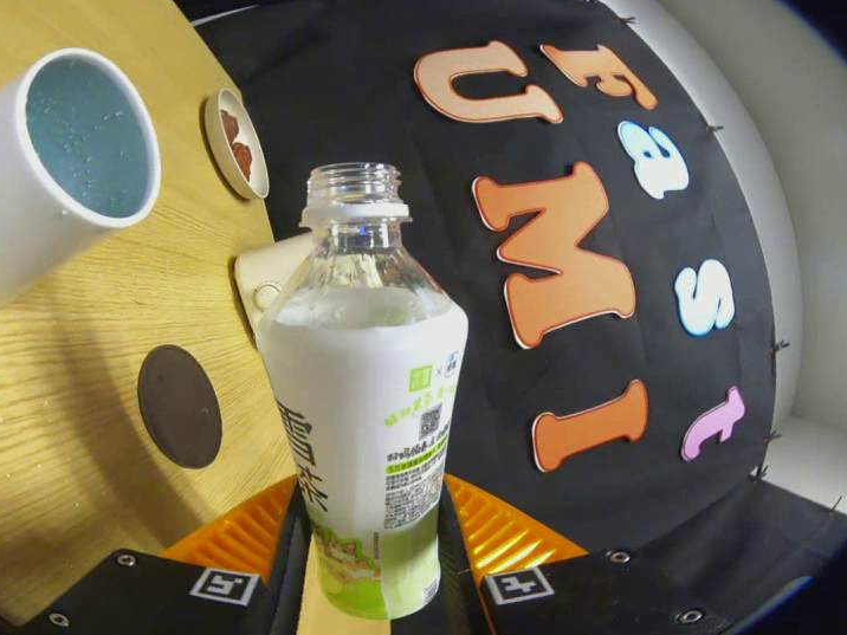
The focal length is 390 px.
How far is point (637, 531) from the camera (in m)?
0.571
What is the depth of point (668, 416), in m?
0.564
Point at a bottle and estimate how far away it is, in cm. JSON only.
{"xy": [366, 397], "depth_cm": 8.5}
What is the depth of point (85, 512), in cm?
12.8
